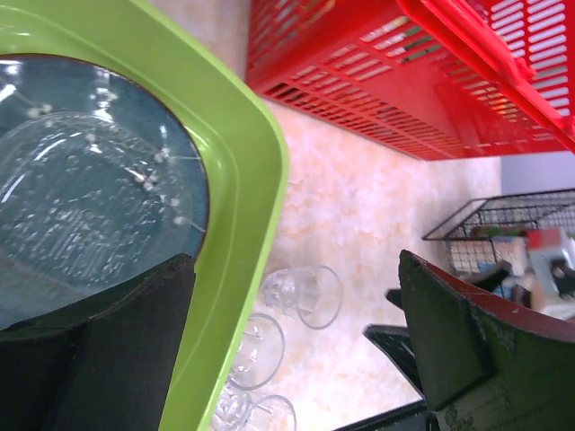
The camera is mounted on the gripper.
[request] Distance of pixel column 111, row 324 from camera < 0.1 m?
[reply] Yes
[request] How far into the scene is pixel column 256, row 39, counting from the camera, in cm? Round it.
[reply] About 38 cm
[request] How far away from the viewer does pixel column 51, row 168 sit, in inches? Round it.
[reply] About 10 in
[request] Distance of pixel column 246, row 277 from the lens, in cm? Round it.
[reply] About 29 cm
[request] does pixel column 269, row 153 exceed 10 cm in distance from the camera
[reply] Yes
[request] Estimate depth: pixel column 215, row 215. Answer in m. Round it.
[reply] About 0.35 m
